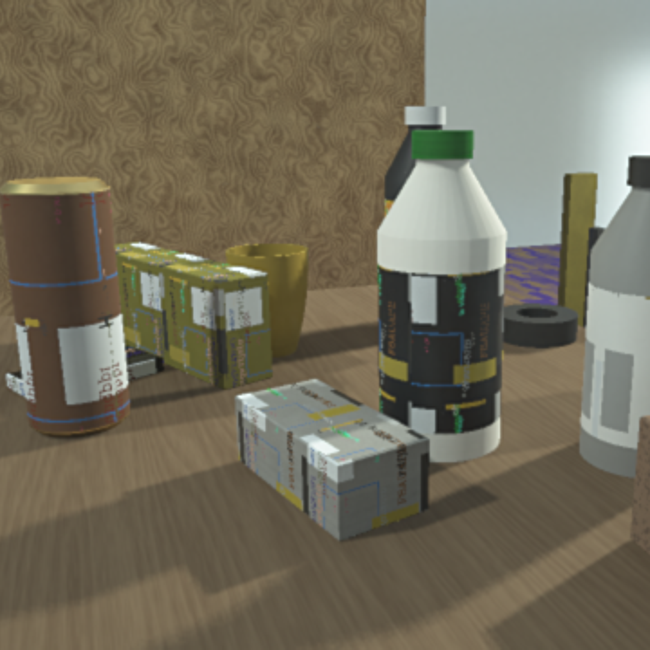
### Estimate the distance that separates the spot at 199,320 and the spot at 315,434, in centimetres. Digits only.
19.2

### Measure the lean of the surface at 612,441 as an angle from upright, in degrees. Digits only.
1

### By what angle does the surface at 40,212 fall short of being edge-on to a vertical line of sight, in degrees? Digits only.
0

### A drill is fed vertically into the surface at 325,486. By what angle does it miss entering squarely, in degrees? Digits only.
90

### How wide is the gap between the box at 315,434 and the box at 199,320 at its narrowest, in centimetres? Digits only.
10.1

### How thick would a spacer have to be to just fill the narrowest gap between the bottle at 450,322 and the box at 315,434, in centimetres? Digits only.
2.2

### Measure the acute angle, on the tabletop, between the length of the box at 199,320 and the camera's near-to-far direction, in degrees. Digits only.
38

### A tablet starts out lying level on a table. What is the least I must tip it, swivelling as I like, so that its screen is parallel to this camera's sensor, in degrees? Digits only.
75

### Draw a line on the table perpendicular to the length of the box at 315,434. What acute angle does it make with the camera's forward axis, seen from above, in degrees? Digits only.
60

